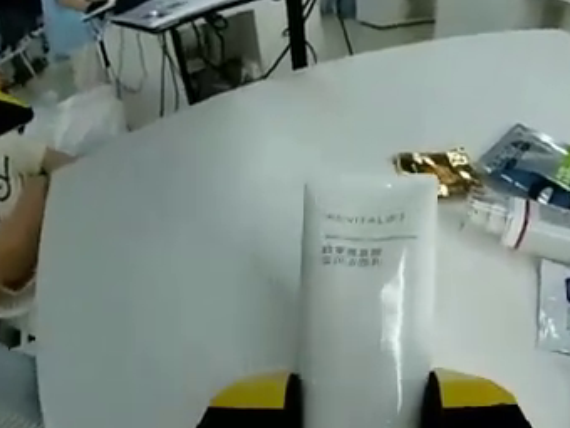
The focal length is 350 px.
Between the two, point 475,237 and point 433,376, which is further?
point 475,237

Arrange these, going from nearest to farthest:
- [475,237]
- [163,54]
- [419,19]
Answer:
1. [475,237]
2. [163,54]
3. [419,19]

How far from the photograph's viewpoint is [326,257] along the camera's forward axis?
0.418 feet

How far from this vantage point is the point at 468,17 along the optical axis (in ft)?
6.99

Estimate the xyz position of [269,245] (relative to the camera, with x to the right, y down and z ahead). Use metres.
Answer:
(-0.011, 0.021, 0.241)

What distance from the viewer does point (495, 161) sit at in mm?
263

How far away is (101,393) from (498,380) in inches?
8.85

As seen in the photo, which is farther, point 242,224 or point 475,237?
point 242,224

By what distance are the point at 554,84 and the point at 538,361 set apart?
443 millimetres

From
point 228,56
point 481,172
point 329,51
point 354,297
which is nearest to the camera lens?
point 354,297

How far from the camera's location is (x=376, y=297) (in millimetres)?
113

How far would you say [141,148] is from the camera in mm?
385

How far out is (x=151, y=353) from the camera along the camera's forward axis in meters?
0.19

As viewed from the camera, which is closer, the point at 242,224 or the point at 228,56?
the point at 242,224

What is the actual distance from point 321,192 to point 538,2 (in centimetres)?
275.7

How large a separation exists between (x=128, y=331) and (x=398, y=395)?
178 millimetres

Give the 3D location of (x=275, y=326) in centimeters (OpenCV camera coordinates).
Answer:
(-0.7, 6.3, 19.4)

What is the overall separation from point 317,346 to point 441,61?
0.50m

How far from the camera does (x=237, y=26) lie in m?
1.86

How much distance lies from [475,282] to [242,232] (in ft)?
0.53

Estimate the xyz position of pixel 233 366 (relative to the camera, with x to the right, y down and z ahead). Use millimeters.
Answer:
(-31, 81, 179)

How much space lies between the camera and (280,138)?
344 millimetres

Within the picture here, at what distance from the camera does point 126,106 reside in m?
1.51
